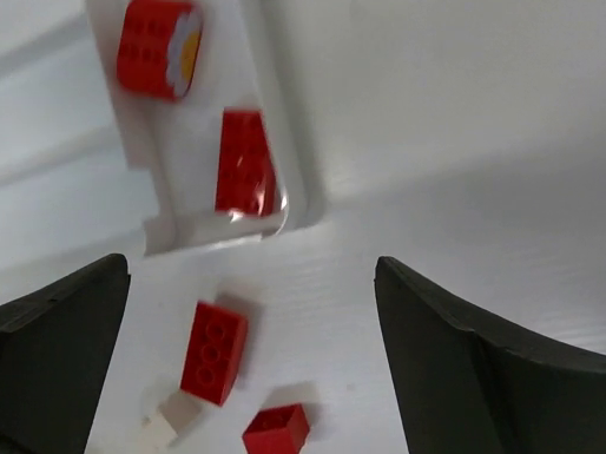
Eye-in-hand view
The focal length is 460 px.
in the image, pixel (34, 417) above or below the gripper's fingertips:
Below.
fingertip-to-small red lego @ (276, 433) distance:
173 millimeters.
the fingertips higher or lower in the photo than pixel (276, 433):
Higher.
